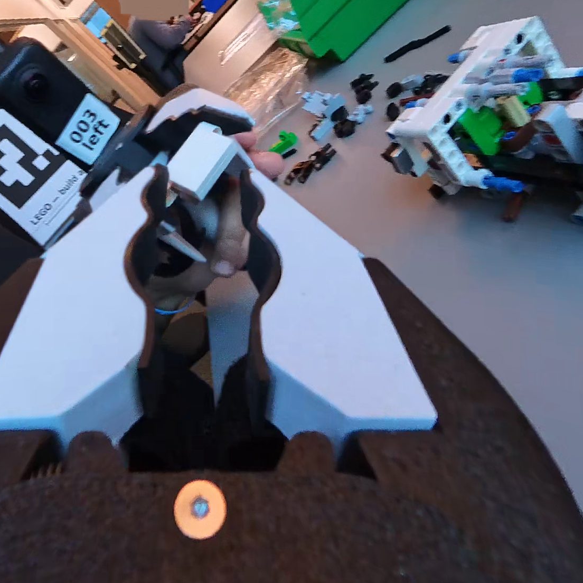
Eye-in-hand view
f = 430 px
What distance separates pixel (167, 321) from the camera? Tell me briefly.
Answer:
Approximately 48.1 cm.
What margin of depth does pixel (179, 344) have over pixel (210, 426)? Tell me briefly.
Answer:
That's about 16.4 cm.
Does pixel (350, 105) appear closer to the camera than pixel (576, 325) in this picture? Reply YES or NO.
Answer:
NO
